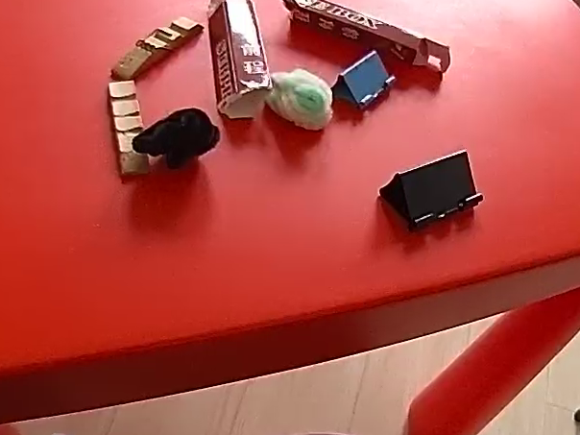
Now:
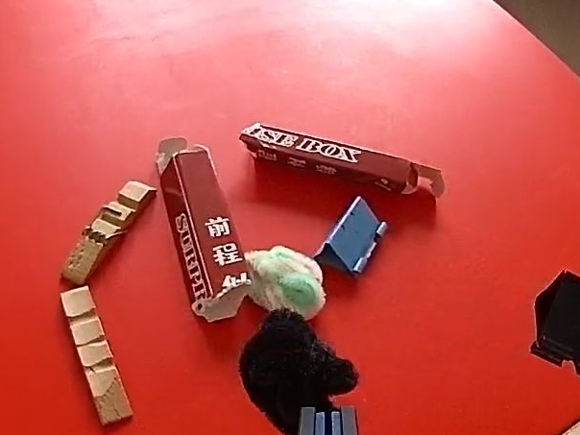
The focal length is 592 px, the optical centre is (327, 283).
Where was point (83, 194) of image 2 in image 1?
[139, 23]
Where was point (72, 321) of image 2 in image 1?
[114, 100]
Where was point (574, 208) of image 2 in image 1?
[568, 109]
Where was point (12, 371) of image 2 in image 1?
[53, 130]
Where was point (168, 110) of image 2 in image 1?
out of view
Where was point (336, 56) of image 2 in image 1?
out of view
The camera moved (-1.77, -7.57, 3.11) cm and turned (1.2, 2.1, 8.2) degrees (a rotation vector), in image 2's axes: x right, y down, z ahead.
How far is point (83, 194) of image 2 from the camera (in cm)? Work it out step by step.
Match in image 1: (139, 23)
Lens distortion: too large to triangulate
Estimated depth ≈ 24.9 cm
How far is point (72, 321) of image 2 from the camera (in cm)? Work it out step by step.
Match in image 1: (114, 100)
Lens distortion: too large to triangulate
Estimated depth ≈ 20.9 cm
